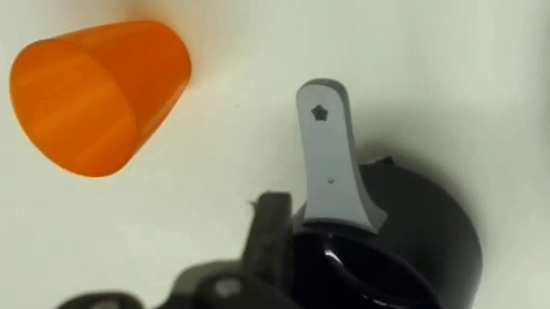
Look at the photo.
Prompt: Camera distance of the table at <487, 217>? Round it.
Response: About 15 inches.

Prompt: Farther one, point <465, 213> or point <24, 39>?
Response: Point <24, 39>.

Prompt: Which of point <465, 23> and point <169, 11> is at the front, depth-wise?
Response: Point <465, 23>.

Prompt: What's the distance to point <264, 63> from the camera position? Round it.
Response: About 16 inches.

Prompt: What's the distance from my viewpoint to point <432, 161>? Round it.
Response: About 15 inches.

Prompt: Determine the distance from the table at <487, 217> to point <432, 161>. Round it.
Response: About 2 inches.

